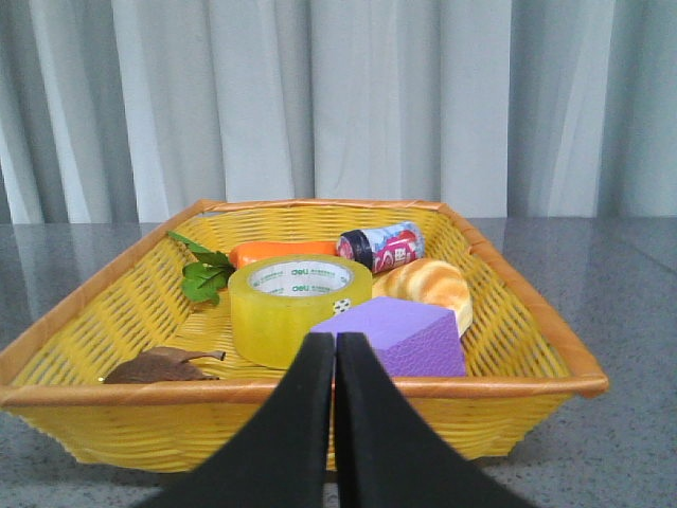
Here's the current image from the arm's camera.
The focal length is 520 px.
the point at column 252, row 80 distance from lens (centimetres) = 66.0
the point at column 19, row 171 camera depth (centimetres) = 73.9
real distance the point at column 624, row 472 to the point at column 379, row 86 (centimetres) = 52.4
